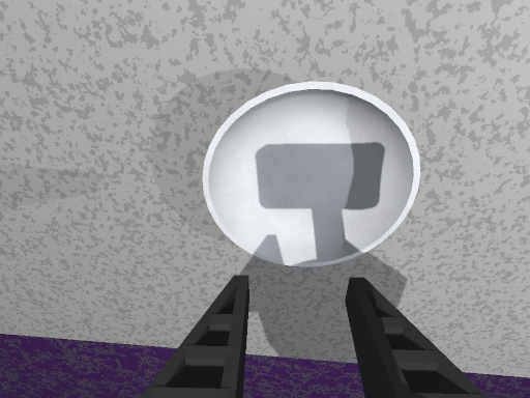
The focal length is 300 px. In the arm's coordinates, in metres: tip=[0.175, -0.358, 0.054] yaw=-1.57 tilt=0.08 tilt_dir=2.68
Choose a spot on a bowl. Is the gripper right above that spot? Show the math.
Bowl: pixel (311, 174)
Spot straight below the gripper: (292, 167)
Gap right in the picture ≈ 0.011 m
Gap up in the picture ≈ -0.004 m
Picture right, in the arm's axes = (cos(yaw), sin(yaw)) = (cos(-1.57), sin(-1.57)) = (0.001, -1.000)
Picture up, in the arm's axes = (-sin(yaw), cos(yaw)) = (1.000, 0.001)
Move = gap right · picture right + gap up · picture up = 0.011 · (0.001, -1.000) + (-0.004) · (1.000, 0.001) = (-0.004, -0.011) m
Target = tip + move = (0.175, -0.358) + (-0.004, -0.011) = (0.171, -0.369) m
Distance to move = √((-0.004)² + (-0.011)²) = 0.012 m
Lined up (within 0.02 m)? 0.012 < 0.02, so yes
